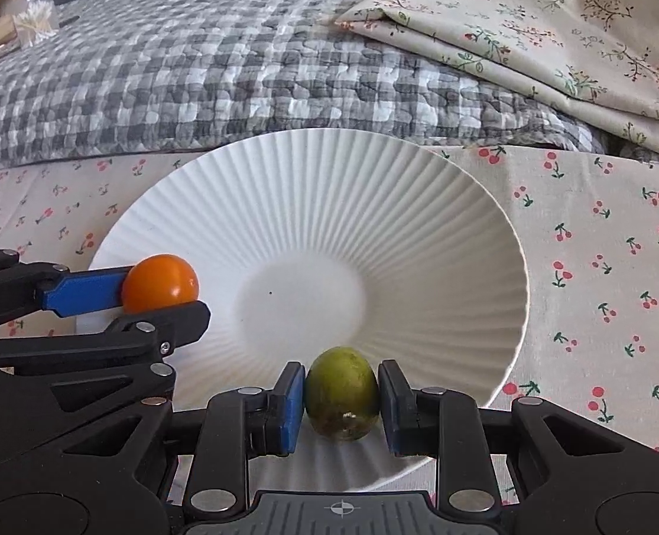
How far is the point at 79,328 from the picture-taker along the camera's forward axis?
0.604 ft

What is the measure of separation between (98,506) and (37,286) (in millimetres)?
137

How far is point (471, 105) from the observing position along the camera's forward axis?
0.954 ft

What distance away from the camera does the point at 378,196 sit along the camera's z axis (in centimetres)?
24.7

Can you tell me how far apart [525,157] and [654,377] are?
0.161 m

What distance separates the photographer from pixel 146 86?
33.5 cm

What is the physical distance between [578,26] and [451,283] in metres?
0.334

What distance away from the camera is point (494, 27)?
0.315 m

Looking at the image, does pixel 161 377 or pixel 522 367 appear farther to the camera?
pixel 522 367

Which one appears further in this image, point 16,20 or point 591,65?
point 16,20

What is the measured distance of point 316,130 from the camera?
26.8 centimetres

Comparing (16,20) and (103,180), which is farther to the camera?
(16,20)

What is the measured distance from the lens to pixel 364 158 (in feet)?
0.844

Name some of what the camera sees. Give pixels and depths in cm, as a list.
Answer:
- cherry-print cloth [639,271]: 21.7 cm
- green fruit [341,395]: 12.3 cm

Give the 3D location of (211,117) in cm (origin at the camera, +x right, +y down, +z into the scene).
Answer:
(-9.3, -11.7, 32.4)

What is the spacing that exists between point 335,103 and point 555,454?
11.32 inches

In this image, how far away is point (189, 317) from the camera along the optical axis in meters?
0.180

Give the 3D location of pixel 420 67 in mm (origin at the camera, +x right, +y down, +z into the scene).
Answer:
(69, -153, 308)
